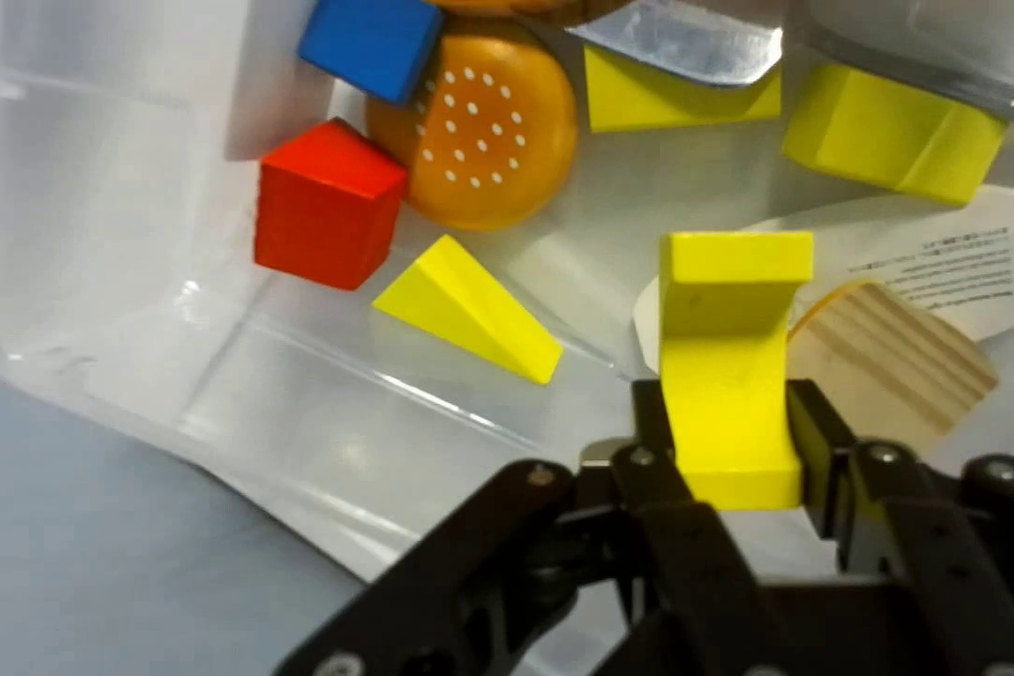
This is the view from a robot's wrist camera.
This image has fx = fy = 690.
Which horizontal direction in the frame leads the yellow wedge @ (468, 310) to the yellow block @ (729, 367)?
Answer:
Right.
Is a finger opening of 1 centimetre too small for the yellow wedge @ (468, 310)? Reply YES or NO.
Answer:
YES.
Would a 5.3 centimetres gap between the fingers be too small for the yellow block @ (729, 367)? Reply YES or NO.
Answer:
NO.
